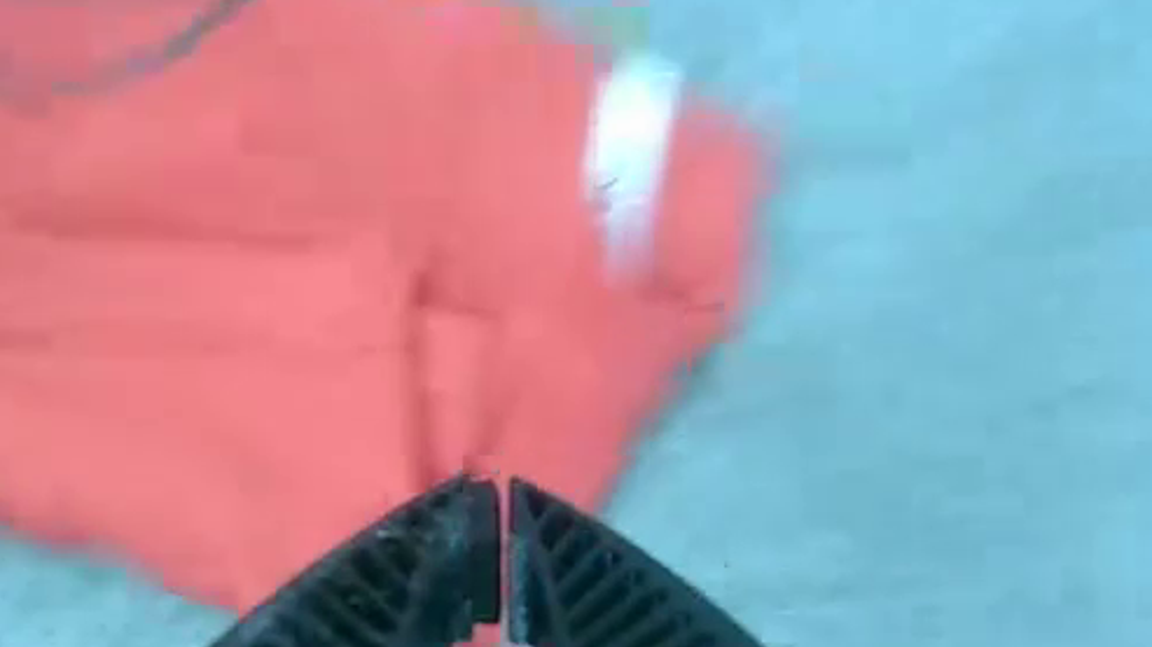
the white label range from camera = 23.1 centimeters
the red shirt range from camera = 21.6 centimeters
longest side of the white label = 4.2 centimeters
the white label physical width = 1.8 centimeters
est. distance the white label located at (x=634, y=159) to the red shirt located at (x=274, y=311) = 8.3 centimeters
